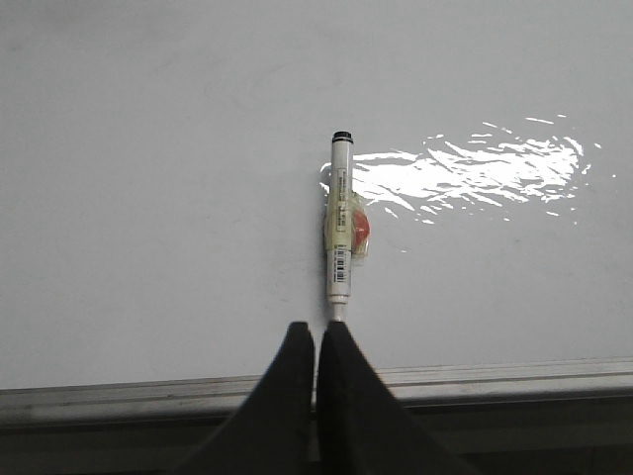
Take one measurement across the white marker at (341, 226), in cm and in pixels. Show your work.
Actual span: about 1.7 cm
Edge pixels: (324, 226), (351, 226)
Span in pixels = 351 - 324 = 27 px
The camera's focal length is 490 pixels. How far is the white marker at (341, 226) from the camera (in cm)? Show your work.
Depth = focal length * actual span / span in pixels = 490 * 1.7 / 27 = 30.9 cm
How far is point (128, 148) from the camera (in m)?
0.352
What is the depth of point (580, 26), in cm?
40.9
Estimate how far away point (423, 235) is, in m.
0.334
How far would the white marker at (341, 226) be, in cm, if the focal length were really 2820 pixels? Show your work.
Depth = focal length * actual span / span in pixels = 2820 * 1.7 / 27 = 177.6 cm
